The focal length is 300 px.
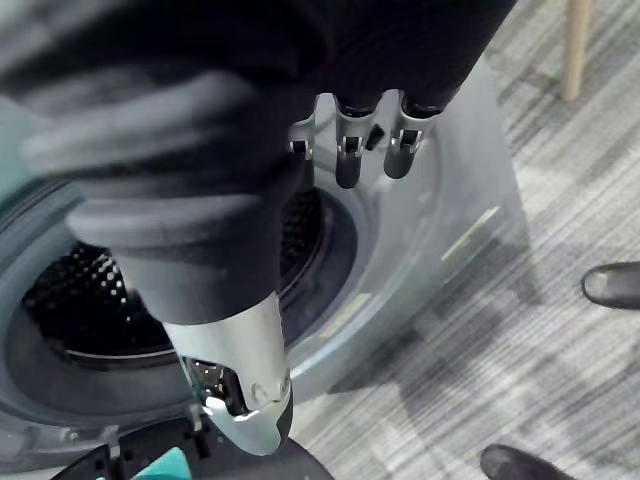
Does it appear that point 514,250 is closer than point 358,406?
Yes

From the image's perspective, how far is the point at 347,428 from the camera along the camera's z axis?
661 mm

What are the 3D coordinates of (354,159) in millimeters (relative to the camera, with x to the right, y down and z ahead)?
(23, -49, 161)

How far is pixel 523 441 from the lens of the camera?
0.480 metres

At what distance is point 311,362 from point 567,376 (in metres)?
0.398

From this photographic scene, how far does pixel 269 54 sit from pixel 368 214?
0.828 feet

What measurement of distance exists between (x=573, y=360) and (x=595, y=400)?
60mm

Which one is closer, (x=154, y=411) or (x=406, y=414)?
(x=154, y=411)

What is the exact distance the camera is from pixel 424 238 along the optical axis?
0.381m

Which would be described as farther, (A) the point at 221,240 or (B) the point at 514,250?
(B) the point at 514,250

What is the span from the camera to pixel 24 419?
0.251m

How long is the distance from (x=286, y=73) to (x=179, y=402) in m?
0.419

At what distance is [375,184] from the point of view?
10.30 inches

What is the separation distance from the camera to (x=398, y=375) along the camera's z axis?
614 millimetres

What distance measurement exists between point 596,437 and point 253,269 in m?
0.628

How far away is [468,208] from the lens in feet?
1.312

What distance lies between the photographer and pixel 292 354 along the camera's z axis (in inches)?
16.32

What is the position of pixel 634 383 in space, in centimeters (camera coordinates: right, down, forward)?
(46.0, 19.1, 41.6)

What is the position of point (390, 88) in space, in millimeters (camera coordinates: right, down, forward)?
(19, -39, 73)

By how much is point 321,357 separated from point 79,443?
300 millimetres

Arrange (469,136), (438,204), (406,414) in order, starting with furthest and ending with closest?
(406,414) → (438,204) → (469,136)

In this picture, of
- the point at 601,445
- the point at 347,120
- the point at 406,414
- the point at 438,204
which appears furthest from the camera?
the point at 406,414

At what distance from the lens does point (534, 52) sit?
1.796 feet
